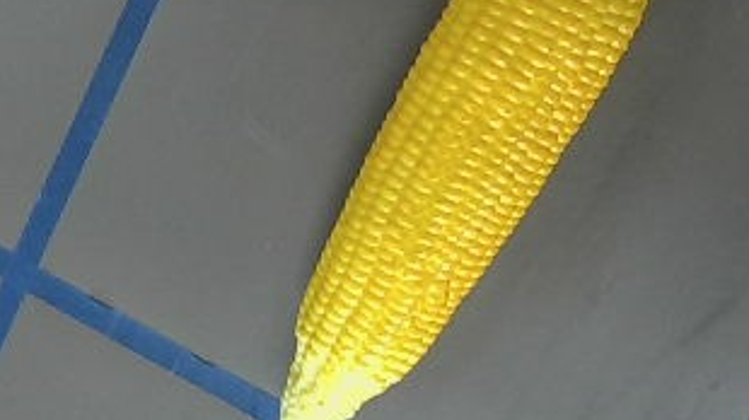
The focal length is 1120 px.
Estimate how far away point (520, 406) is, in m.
0.361
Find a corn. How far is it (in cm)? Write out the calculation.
Location: (532, 35)
Edges: (376, 143), (516, 223)
Apparent size = √((516 − 376)² + (223 − 143)²) = 161 px
Physical size ≈ 4.7 cm
Distance from the camera = focal length × physical size ÷ apparent size = 1120 × 4.7 ÷ 161 = 32.7 cm
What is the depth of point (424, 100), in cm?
31.7
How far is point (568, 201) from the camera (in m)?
0.353
